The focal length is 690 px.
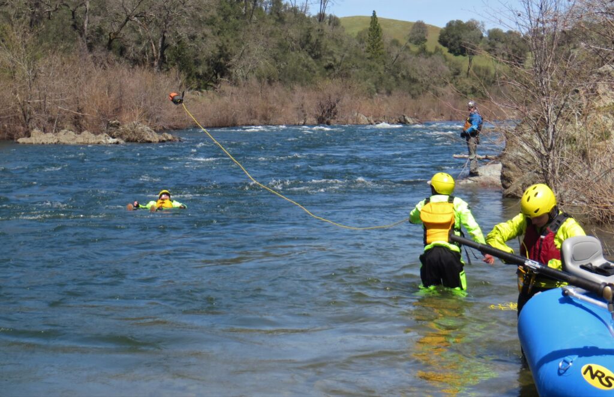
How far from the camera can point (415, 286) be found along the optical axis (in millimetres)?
9125

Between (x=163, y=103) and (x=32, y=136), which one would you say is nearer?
(x=32, y=136)

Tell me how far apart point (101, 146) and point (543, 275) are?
27.9 meters

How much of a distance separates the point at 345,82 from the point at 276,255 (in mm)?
50784

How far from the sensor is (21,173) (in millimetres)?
21172

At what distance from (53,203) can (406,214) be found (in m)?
8.33

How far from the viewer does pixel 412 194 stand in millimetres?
18000

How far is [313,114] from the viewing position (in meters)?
54.4

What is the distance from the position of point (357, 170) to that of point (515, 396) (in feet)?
60.0

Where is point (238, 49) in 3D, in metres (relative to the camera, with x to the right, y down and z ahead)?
(-6.29, -13.74, 63.72)

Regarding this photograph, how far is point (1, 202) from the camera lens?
647 inches

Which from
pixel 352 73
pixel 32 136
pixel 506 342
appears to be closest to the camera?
pixel 506 342

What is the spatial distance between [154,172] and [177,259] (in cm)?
1200

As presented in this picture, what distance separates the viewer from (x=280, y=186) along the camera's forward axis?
64.7ft

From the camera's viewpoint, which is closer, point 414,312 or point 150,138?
point 414,312

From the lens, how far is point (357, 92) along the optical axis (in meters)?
58.7

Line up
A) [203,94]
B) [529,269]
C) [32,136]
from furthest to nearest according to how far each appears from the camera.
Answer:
[203,94]
[32,136]
[529,269]

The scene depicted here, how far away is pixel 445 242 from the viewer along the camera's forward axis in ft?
24.7

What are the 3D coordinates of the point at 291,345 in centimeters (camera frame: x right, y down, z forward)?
(-15, 145, 682)

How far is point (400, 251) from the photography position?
11.4m

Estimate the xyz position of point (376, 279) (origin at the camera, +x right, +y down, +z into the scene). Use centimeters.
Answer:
(96, 112, 950)

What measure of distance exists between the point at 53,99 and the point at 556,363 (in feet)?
107
